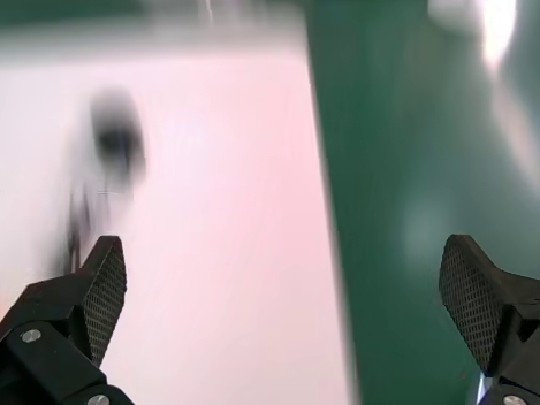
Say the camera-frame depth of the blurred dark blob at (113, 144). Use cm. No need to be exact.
42 centimetres
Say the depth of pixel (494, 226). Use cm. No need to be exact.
38 centimetres
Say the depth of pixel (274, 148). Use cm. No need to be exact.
41 centimetres
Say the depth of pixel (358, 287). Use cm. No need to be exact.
37 centimetres
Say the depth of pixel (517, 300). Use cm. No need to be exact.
12 centimetres
